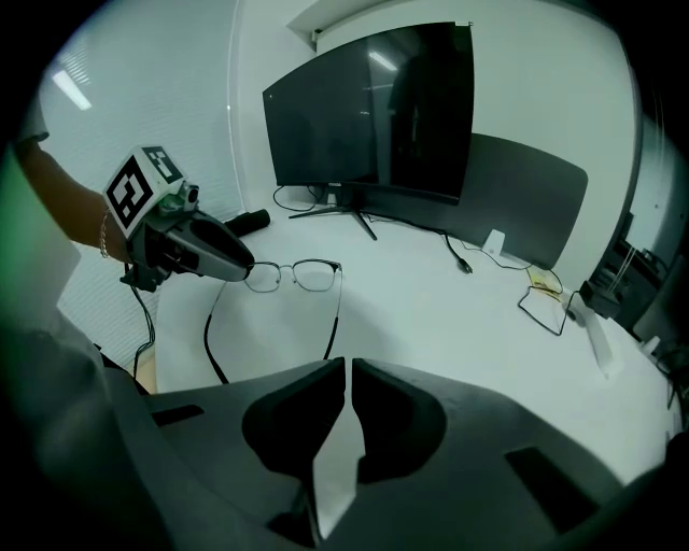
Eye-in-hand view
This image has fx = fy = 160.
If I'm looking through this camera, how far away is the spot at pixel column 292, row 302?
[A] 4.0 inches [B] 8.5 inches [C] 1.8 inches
[B]
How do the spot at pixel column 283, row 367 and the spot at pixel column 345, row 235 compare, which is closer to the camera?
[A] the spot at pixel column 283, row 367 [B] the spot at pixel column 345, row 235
[A]
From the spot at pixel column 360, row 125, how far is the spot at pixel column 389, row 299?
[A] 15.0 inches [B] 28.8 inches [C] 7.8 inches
[A]
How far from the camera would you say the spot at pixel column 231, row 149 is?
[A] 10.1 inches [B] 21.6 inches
[B]
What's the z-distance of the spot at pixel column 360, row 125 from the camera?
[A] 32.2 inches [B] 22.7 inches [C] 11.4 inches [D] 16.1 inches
[C]
